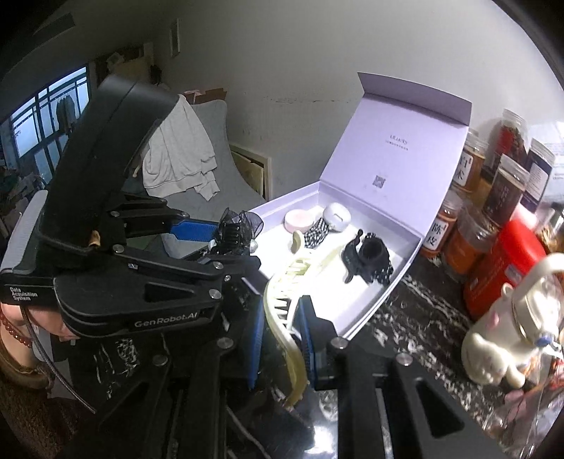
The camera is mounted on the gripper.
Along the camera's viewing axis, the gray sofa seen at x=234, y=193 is 935mm out.
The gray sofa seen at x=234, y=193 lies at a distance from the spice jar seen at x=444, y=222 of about 830mm.
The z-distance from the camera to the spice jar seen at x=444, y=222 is 276mm.
